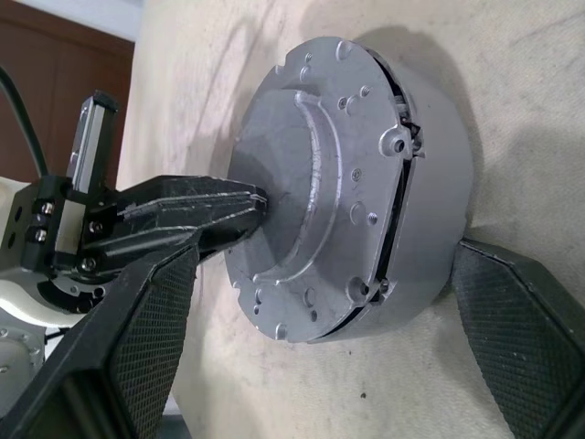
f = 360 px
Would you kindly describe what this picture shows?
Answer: A round, silver-grey metal housing with small holes in its face rests on a pale, worn surface, with black gripper fingers and part of a robot arm around it.
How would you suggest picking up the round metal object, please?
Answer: Grip it firmly by its outer sides.
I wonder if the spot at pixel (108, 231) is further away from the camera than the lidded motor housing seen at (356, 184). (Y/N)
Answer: Y
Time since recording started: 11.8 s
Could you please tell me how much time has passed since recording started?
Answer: 11.8 seconds.
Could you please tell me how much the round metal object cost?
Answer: I'm afraid the photo can't tell me what it cost.
